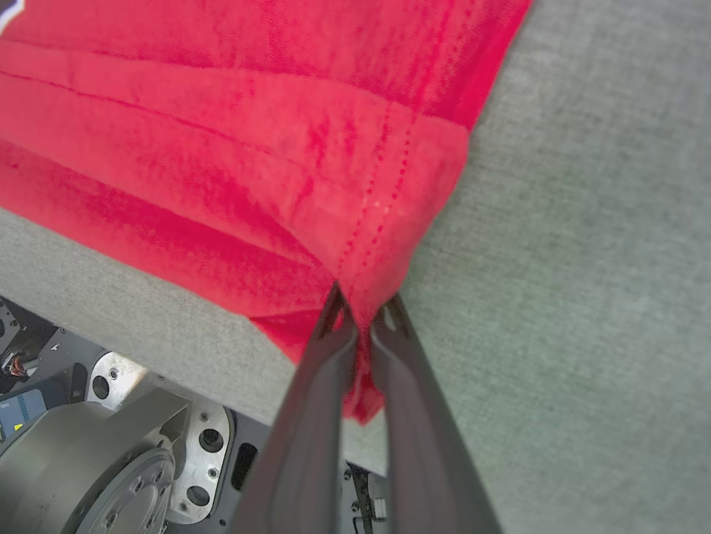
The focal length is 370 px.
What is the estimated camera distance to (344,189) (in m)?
0.090

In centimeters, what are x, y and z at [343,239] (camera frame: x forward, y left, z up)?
(9.0, 0.3, 0.7)

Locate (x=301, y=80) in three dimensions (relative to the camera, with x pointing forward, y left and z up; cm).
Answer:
(9.1, 1.4, 4.7)

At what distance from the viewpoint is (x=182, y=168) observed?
10.4 centimetres

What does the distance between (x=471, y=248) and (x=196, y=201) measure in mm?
80

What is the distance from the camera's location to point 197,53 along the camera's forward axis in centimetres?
9.8

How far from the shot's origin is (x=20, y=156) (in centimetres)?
12.5

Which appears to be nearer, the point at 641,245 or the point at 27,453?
the point at 641,245

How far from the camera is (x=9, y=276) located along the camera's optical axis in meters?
0.154

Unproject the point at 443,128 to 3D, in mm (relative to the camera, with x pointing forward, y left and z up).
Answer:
(84, -20, 32)

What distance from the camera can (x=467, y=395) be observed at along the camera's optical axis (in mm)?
108

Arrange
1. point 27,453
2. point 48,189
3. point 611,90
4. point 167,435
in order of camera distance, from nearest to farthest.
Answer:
point 611,90 → point 48,189 → point 27,453 → point 167,435

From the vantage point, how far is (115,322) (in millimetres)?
144

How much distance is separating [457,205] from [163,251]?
94mm

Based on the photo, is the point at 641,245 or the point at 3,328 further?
the point at 3,328

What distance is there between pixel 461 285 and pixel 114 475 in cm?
33.7

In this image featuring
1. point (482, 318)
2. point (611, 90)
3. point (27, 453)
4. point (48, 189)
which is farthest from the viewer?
point (27, 453)

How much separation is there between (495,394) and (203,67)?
0.123 m

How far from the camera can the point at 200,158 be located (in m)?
0.102

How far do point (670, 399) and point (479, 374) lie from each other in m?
0.050

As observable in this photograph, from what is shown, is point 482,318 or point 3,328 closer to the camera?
point 482,318

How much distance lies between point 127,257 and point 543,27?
0.457 feet

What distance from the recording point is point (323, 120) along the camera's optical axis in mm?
90
